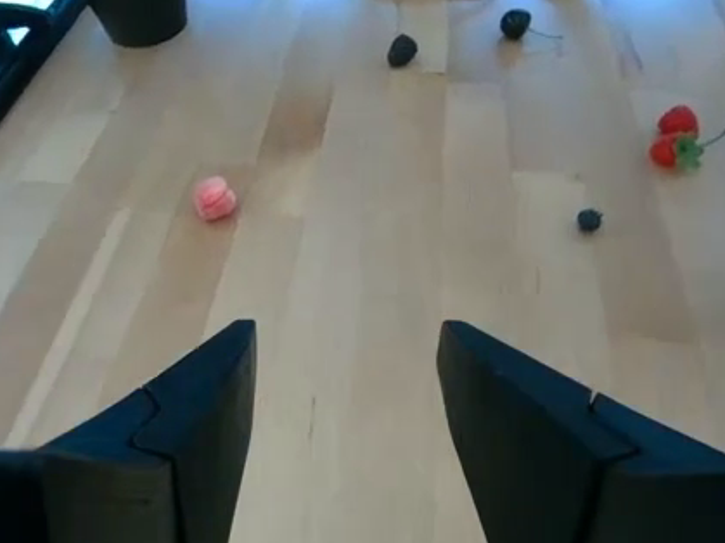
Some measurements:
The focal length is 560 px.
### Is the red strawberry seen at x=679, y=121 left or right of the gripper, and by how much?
25.5 cm right

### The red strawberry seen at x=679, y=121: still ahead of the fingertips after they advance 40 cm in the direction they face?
No

